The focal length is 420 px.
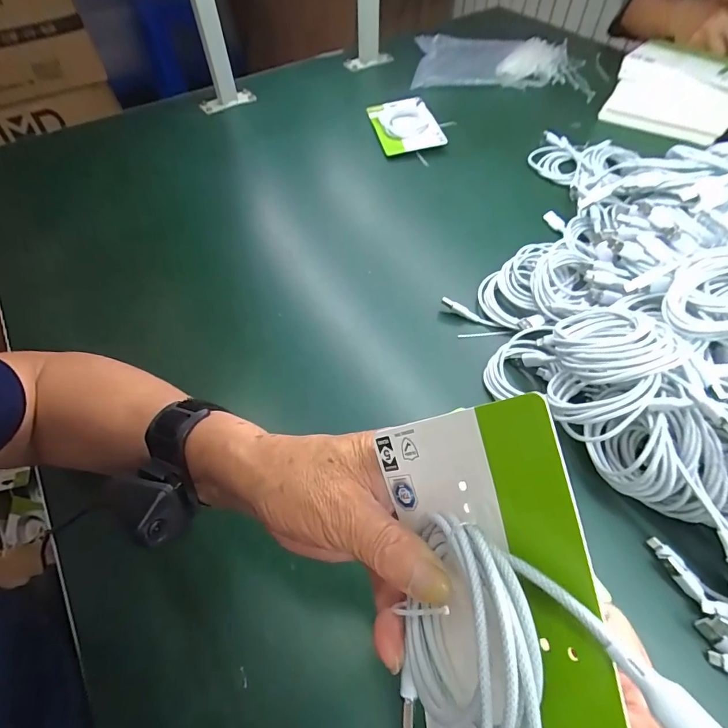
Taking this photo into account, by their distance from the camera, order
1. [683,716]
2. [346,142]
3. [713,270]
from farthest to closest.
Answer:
[346,142] → [713,270] → [683,716]

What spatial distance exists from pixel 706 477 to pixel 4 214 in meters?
1.10

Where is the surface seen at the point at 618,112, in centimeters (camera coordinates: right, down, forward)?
(40.8, -40.5, 67.7)

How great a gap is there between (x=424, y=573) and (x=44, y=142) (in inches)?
38.51

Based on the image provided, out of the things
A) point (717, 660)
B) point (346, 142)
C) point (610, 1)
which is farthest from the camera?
point (610, 1)

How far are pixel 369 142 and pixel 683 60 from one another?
478 mm

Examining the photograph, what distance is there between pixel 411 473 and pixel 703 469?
252mm

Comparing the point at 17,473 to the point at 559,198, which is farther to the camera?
the point at 17,473

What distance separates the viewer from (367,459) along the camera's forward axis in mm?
215

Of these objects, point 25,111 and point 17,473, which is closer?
point 17,473

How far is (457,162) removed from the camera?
66.2cm

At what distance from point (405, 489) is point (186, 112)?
32.44 inches

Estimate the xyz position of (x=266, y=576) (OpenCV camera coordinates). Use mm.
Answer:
(-75, 165, 327)

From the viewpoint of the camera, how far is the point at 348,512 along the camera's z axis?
195 millimetres

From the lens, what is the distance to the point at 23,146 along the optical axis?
760 millimetres

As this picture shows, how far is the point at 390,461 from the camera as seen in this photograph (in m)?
0.21

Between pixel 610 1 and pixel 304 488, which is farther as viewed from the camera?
pixel 610 1

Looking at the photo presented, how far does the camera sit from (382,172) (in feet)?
2.29

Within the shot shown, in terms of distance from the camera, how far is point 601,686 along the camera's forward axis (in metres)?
0.13

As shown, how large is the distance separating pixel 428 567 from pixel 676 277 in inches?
14.14

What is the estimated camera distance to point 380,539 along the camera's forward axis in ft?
0.61

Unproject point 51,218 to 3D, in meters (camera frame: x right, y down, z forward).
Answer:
(-0.617, -0.287, 0.831)

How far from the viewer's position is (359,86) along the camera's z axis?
0.79m
